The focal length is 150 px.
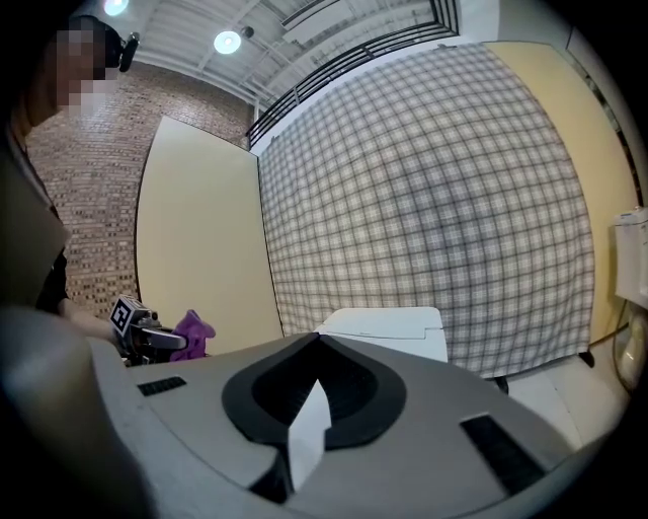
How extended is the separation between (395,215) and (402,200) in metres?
0.072

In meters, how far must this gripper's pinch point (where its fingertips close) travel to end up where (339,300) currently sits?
0.719

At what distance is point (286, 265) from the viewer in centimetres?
105.4

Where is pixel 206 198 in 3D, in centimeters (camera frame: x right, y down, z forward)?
(-77.9, -38.6, 82.2)

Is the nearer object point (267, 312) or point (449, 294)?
point (449, 294)

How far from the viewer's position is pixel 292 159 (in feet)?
3.080

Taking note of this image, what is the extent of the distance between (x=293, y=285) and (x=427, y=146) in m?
1.075

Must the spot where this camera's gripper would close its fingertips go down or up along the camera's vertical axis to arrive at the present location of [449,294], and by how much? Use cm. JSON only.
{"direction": "down", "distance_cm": 9.9}

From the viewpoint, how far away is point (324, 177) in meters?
0.795

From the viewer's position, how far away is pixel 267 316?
1.102m

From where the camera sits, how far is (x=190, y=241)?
727mm

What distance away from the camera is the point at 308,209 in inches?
34.77

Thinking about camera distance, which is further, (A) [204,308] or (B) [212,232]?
(B) [212,232]

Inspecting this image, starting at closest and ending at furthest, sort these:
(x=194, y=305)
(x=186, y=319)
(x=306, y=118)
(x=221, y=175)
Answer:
(x=186, y=319), (x=194, y=305), (x=306, y=118), (x=221, y=175)

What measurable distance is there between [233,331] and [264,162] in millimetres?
1335

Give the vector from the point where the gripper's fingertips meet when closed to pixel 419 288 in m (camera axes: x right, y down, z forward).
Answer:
(0.404, 0.079, 0.465)

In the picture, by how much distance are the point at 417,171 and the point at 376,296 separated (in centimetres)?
58.1

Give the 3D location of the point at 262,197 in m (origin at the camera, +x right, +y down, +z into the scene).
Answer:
(-0.512, -0.496, 1.173)

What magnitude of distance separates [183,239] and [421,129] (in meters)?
1.338

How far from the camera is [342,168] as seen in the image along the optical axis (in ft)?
2.382

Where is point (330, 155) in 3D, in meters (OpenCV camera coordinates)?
(0.034, -0.562, 0.759)

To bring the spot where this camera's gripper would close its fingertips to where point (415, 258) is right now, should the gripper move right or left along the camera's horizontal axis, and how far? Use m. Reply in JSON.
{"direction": "right", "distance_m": 0.382}

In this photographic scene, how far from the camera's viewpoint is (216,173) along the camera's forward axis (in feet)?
2.893

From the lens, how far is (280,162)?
1014 mm

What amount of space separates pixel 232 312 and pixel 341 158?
3.738 feet

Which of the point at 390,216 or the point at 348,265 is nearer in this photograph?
the point at 390,216

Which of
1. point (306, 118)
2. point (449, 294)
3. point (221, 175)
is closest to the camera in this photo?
point (449, 294)
